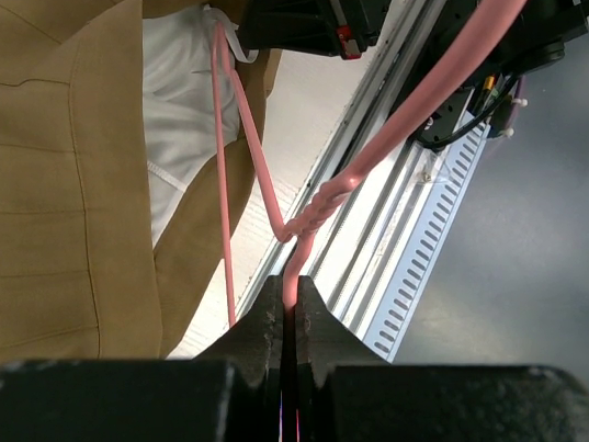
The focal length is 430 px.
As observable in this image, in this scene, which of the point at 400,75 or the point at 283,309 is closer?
the point at 283,309

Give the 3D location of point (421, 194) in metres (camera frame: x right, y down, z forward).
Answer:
(0.129, -0.027, 0.442)

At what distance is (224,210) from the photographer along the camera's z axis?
32.2cm

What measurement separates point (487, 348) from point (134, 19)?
0.444 metres

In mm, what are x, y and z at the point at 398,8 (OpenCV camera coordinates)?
(110, -225, 459)

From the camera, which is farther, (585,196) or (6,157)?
(585,196)

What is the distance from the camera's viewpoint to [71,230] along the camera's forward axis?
0.260m

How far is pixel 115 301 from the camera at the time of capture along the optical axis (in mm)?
262

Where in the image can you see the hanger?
(434, 85)

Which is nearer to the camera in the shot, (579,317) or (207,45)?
(207,45)

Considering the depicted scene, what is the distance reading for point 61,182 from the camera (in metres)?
0.252

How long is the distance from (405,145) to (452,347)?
213mm

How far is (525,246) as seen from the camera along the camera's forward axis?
1.630 ft

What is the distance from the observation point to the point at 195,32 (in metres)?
0.290

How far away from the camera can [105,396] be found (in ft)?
0.110

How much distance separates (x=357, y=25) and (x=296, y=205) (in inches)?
7.72

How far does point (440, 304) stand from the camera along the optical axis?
439 millimetres

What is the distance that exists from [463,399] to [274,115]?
0.372 meters
